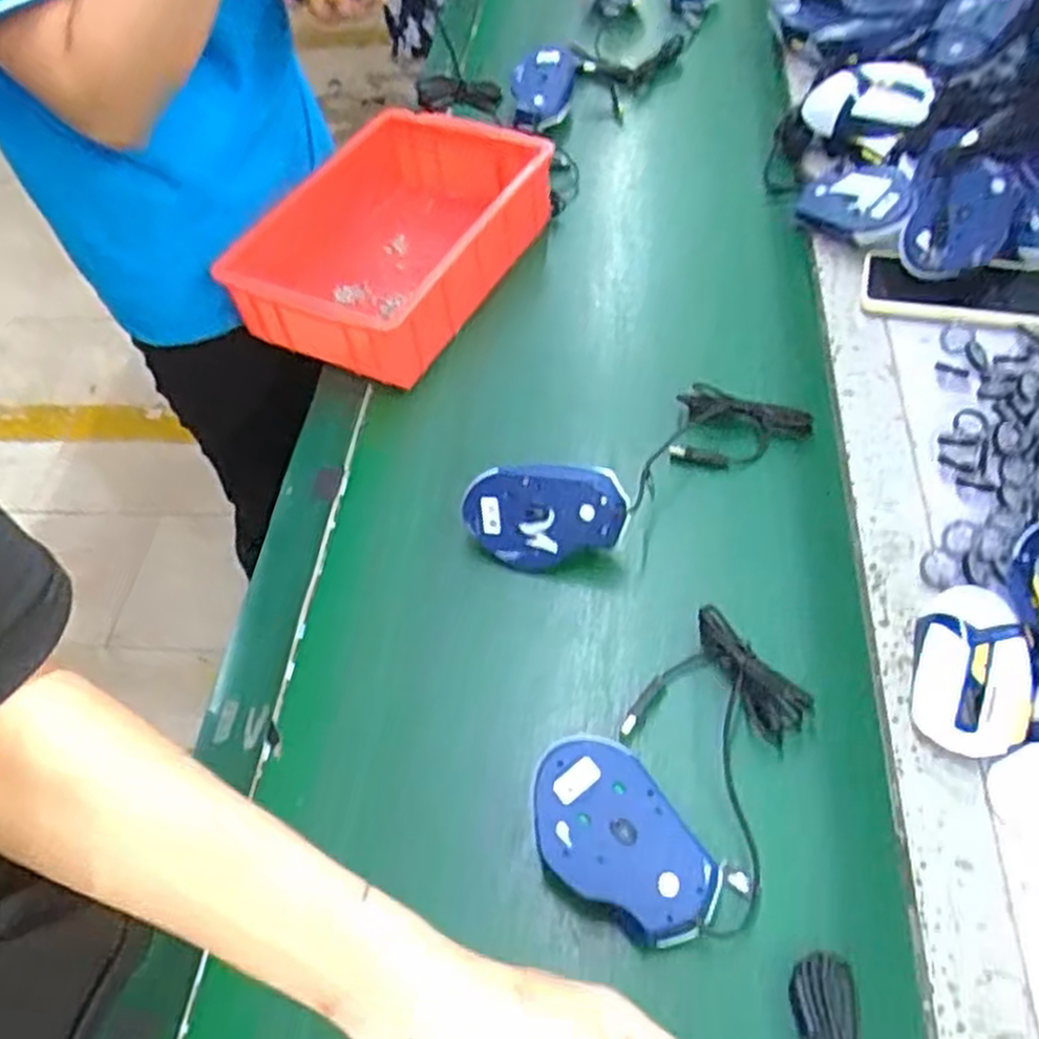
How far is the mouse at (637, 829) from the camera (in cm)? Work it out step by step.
Endpoints: (549, 748), (692, 939)
Physical size ≈ 13.8 cm
Size in the image = √((692 - 549)² + (939 - 748)²) = 239 px
Focal length ≈ 840 px
Distance = focal length · physical size / size in the image = 840 · 13.8 / 239 = 48.5 cm
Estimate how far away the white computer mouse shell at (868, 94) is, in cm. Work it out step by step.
Endpoints: (799, 105), (935, 96)
Physical size ≈ 13.8 cm
Size in the image = √((935 - 799)² + (105 - 96)²) = 136 px
Distance = focal length · physical size / size in the image = 840 · 13.8 / 136 = 85.2 cm
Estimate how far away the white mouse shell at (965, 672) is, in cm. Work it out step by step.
Endpoints: (972, 585), (972, 760)
Physical size ≈ 10.9 cm
Size in the image = 760 - 585 = 175 px
Distance = focal length · physical size / size in the image = 840 · 10.9 / 175 = 52.3 cm
